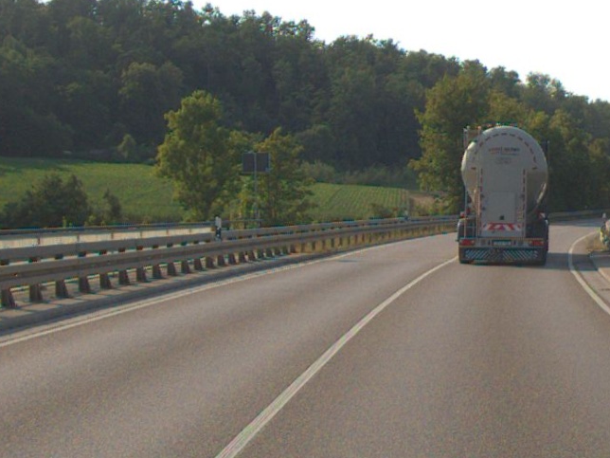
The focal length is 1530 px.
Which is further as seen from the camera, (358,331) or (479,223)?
(479,223)

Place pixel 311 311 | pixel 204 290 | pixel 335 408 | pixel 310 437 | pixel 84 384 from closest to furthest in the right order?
pixel 310 437, pixel 335 408, pixel 84 384, pixel 311 311, pixel 204 290

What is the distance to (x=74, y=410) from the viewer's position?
11969 millimetres

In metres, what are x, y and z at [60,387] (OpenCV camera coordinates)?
(-2.09, 1.30, 13.55)

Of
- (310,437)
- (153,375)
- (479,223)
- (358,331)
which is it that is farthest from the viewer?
(479,223)

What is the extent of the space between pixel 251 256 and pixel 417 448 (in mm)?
32219

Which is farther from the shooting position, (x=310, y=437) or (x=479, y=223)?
(x=479, y=223)

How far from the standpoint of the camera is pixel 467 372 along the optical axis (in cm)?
1476

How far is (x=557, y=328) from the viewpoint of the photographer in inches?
802

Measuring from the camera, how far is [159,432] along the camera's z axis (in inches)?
423

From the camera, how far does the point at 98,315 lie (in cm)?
2232

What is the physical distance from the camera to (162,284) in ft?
94.5

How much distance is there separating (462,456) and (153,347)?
8.10m

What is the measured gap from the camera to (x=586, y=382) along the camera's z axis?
14.0 m

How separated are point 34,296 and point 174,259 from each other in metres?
8.07

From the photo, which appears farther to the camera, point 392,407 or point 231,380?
point 231,380

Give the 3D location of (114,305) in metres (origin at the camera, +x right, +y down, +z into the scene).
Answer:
(-2.97, 1.15, 24.51)

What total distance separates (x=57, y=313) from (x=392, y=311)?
506cm

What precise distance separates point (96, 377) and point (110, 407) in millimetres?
2110

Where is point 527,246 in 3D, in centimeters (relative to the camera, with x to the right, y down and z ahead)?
(616, 45, 4224)

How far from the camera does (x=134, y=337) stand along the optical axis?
61.1 feet

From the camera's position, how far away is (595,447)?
32.9ft

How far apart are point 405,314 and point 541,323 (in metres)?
2.54
